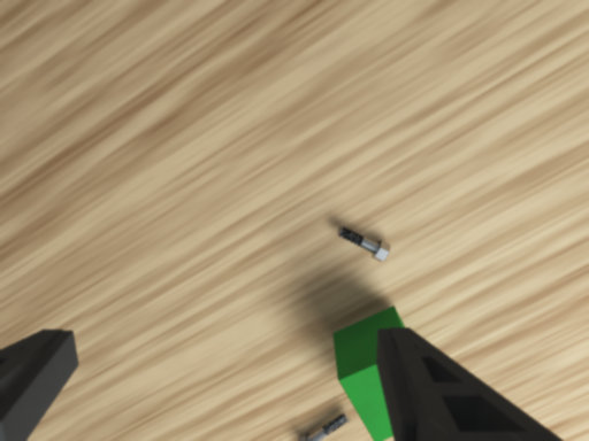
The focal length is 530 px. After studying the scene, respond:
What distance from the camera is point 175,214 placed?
27.0 centimetres

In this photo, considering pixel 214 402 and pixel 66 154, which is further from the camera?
pixel 214 402

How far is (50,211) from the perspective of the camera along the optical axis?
10.66 inches

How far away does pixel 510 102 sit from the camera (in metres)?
0.250

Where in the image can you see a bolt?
[366,244]

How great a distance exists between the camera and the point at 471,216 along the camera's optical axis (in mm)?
268

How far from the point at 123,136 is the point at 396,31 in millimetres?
138

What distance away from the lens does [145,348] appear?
0.296 meters

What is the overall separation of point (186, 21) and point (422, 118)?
0.390ft

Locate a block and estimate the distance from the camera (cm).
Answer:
(364, 370), 24.8 cm

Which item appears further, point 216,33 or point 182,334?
point 182,334

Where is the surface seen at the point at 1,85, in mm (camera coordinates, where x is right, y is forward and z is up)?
(-139, 251, 64)

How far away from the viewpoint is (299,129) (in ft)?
0.839

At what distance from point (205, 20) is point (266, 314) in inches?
5.99

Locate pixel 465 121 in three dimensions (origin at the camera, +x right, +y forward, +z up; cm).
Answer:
(8.2, 25.3, 4.8)

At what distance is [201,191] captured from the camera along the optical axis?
266 mm

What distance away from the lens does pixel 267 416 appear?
1.014 feet

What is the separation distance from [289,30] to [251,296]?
13.7cm

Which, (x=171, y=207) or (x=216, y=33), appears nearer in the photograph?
(x=216, y=33)
